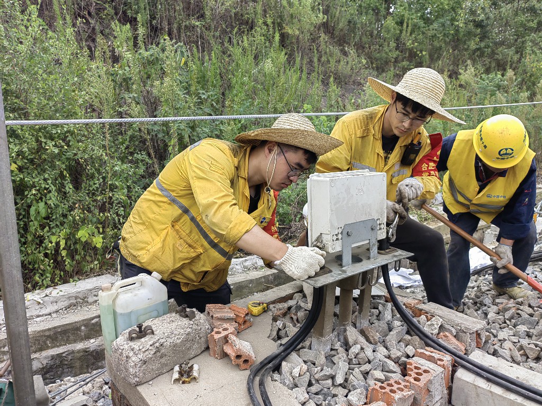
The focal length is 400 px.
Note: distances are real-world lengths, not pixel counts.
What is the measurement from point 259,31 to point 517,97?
589cm

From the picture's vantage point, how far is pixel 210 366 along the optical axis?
2059mm

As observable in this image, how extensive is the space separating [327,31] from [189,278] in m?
8.37

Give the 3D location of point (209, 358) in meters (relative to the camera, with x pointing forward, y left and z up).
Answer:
(2.12, 0.33, -0.82)

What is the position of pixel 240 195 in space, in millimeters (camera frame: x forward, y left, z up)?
(2357, 179, 45)

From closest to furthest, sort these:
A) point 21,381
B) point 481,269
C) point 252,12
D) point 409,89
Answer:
point 21,381
point 409,89
point 481,269
point 252,12

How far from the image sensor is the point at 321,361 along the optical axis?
216cm

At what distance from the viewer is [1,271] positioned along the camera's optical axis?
63.7 inches

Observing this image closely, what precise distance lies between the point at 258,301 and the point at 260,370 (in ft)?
2.95

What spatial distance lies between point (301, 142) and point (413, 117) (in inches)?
39.2

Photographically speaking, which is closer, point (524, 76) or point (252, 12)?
point (252, 12)

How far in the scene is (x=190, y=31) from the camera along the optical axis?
6.66 metres

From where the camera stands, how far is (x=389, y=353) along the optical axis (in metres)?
2.26

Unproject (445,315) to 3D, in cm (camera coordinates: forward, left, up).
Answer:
(257, -112, -73)

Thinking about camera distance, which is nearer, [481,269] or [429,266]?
[429,266]

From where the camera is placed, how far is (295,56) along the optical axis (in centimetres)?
791

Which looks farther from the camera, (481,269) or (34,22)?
(481,269)

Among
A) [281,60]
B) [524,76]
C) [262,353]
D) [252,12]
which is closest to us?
[262,353]

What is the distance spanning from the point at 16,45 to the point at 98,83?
0.74 meters

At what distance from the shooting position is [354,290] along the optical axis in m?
3.02

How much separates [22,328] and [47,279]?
6.31 feet

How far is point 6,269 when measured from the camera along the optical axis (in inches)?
63.7

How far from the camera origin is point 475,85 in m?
8.69
